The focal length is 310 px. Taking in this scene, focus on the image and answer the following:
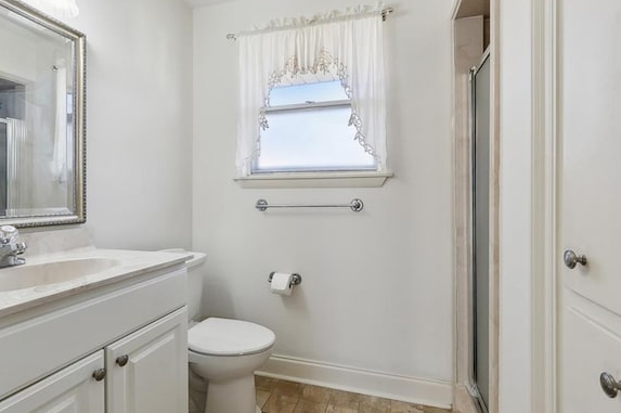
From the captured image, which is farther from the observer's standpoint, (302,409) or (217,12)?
(217,12)

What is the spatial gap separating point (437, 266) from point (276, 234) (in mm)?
939

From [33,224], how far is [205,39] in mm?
1551

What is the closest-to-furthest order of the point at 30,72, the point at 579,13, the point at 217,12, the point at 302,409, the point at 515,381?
the point at 579,13 → the point at 515,381 → the point at 30,72 → the point at 302,409 → the point at 217,12

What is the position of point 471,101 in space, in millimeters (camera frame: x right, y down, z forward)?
(803, -527, 1597)

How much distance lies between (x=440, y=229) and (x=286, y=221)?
880 millimetres

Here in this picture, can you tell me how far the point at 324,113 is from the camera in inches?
76.2

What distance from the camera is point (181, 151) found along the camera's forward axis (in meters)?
2.00

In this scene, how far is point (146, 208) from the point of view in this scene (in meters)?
1.73

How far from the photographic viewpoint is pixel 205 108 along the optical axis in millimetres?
2088

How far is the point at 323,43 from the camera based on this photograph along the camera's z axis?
71.0 inches

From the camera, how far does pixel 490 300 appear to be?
101 cm

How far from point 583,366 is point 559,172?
393 millimetres

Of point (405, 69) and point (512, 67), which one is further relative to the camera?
point (405, 69)

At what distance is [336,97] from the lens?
1902mm

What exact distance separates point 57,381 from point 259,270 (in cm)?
129

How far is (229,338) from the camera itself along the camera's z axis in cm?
151

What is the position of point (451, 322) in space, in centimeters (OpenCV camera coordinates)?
(75, 62, 173)

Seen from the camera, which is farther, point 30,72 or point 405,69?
point 405,69

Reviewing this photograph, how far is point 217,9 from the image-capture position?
2.05 meters

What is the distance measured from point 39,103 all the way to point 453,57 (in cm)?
190

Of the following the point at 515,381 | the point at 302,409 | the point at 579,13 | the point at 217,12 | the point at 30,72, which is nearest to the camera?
the point at 579,13

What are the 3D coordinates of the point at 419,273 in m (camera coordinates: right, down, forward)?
(0.60, 0.37, 1.78)
